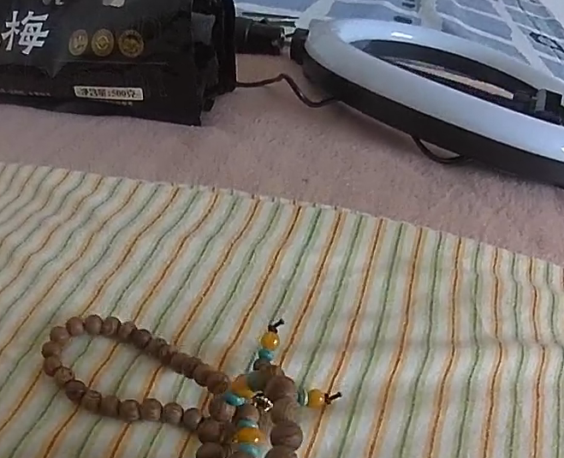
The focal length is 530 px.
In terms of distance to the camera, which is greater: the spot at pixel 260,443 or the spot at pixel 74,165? Looks like the spot at pixel 74,165.
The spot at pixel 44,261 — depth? Estimated at 19.8 centimetres.
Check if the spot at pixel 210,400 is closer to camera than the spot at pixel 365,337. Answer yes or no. Yes
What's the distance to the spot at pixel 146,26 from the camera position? It's 27.8 centimetres away.
